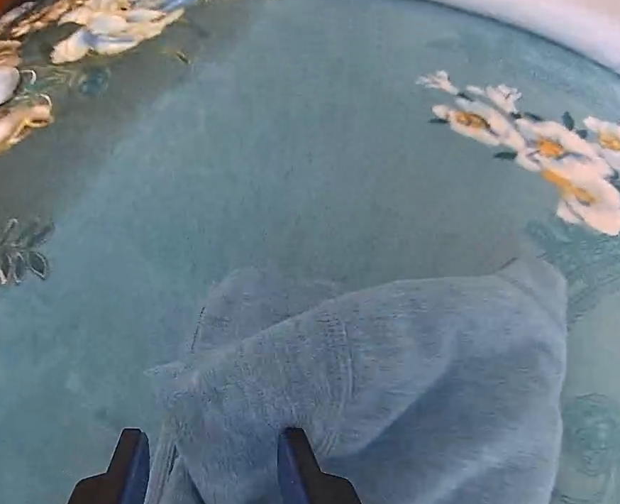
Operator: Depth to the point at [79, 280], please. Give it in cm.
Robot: 23.3
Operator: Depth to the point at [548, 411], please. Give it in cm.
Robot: 14.6
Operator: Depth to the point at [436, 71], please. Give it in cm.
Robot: 33.5
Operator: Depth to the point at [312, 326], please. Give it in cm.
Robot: 12.6
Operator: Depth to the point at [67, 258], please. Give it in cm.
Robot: 24.2
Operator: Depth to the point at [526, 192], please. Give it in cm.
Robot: 26.4
